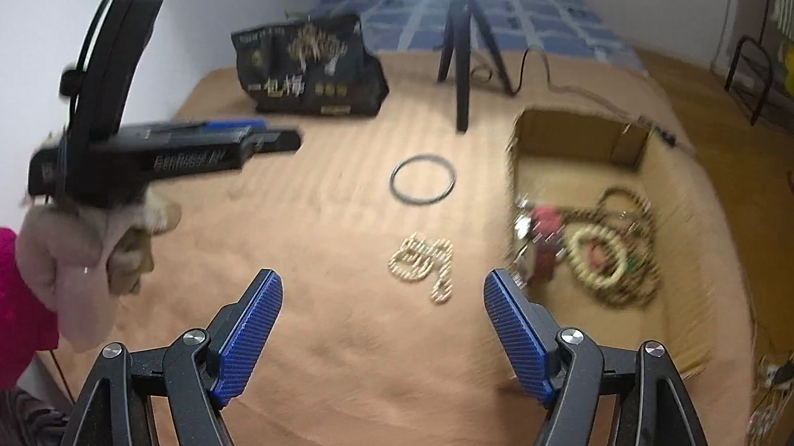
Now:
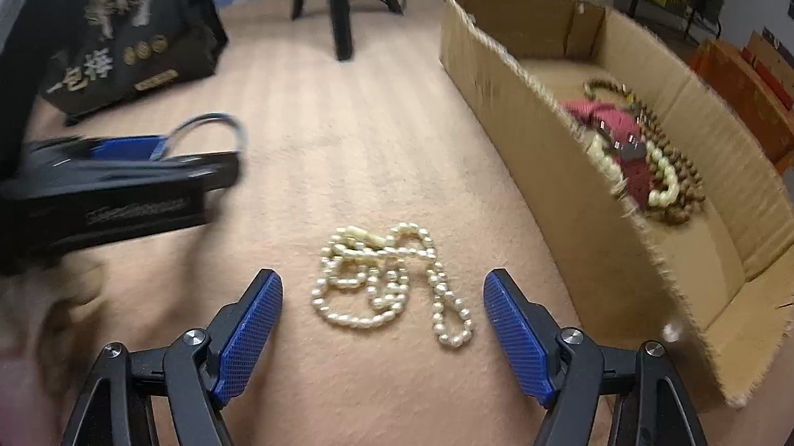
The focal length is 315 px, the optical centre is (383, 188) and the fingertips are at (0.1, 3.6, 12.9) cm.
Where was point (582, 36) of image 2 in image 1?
[626, 149]
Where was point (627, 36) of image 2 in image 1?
[655, 158]
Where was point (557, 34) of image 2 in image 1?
[603, 146]
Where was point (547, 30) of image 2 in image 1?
[594, 142]
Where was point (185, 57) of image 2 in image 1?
[357, 101]
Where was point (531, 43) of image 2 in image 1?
[580, 149]
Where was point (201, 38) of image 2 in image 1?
[370, 92]
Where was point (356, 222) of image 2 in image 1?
[421, 235]
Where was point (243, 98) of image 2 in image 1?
[390, 147]
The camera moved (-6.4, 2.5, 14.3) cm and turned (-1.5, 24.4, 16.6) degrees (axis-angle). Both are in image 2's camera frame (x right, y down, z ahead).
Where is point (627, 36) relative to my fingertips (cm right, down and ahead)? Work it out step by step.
Same point in image 1: (655, 158)
Lens distortion: large, but it has little effect on this depth
Without the rotation = (655, 158) rotated by (1.5, -24.4, -16.6) degrees = (462, 112)
Disparity in x = 462 - 627 = -165 px
Pixels from centre = 462 - 383 = 79 px
Depth = (focal length × move right - pixels from centre × move ahead) / disparity = (315 × (-6.4) - 79 × 14.3) / (-165) = (-2016 - 1129.7) / (-165) = -3145.7 / (-165) = 19.1 cm
Right of the camera ≈ 21.7 cm
Down from the camera ≈ -13.5 cm
Offset = (right, down, depth) - fingertips = (21.7, -13.5, 19.1) - (0.1, 3.6, 12.9) = (21.6, -17.1, 6.2) cm
Would the fingertips close on that exact spot? no
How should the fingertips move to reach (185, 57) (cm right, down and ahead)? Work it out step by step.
Same point in image 1: (357, 101)
Lens distortion: too large to triangulate
Depth ≈ 21.7 cm
Right of the camera ≈ -17.2 cm
Down from the camera ≈ -11.5 cm
Offset = (right, down, depth) - fingertips = (-17.2, -11.5, 21.7) - (0.1, 3.6, 12.9) = (-17.3, -15.1, 8.8) cm
Would the fingertips close on that exact spot? no
